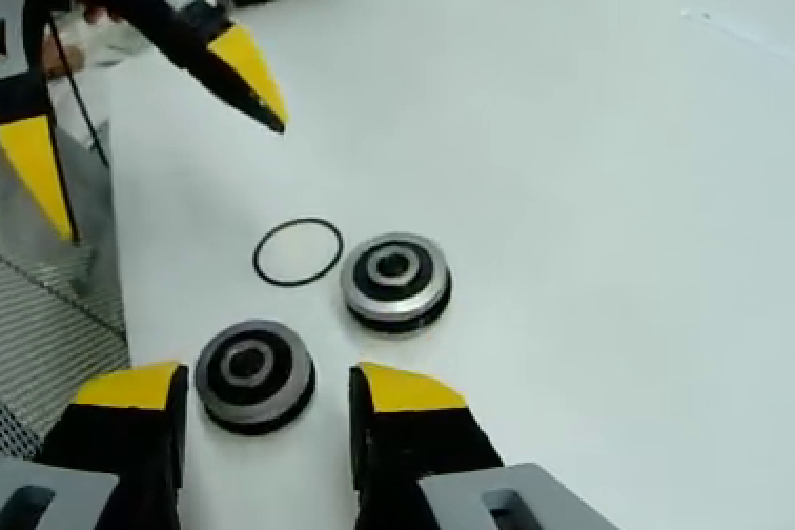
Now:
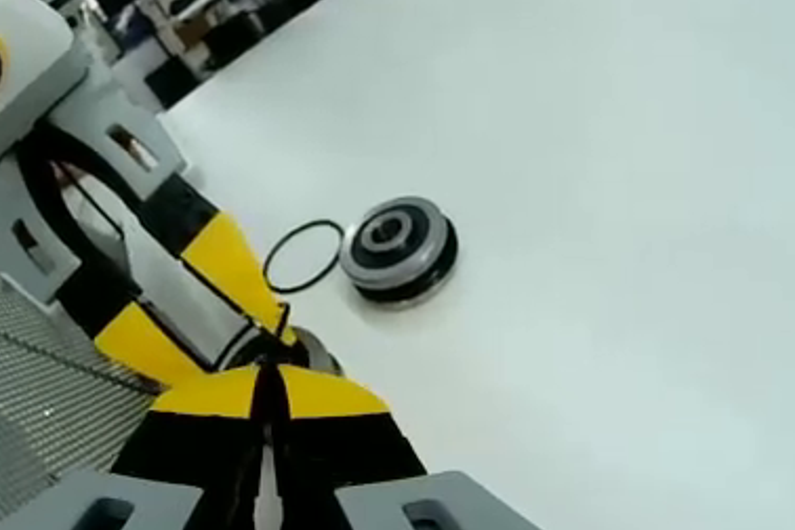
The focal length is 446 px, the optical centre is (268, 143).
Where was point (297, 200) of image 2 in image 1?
[299, 186]
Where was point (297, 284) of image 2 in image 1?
[288, 280]
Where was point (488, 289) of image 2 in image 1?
[467, 345]
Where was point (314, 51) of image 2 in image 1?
[344, 29]
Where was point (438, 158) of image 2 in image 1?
[449, 195]
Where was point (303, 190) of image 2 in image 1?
[309, 180]
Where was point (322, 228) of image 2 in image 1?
[322, 228]
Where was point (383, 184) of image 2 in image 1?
[391, 202]
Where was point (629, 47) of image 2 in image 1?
[653, 151]
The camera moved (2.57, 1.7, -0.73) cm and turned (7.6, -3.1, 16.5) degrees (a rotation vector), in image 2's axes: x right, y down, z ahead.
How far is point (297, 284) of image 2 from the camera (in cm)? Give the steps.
In image 1: (288, 280)
Lens distortion: small
Corrected for the turn = (288, 280) rotated by (-7.6, 3.1, -16.5) degrees = (363, 332)
Shift in x = 363 - 297 = 66 px
Pixels from centre = 363 - 268 = 95 px
Depth = (focal length × move right - pixels from centre × move ahead) / shift = (446 × 2.57 - 95 × (-0.73)) / 66 = (1146.22 - (-69.35)) / 66 = 1215.57 / 66 = 18.4 cm
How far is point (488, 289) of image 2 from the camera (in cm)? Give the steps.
In image 1: (467, 345)
Lens distortion: too large to triangulate
Depth by eye ≈ 13.3 cm
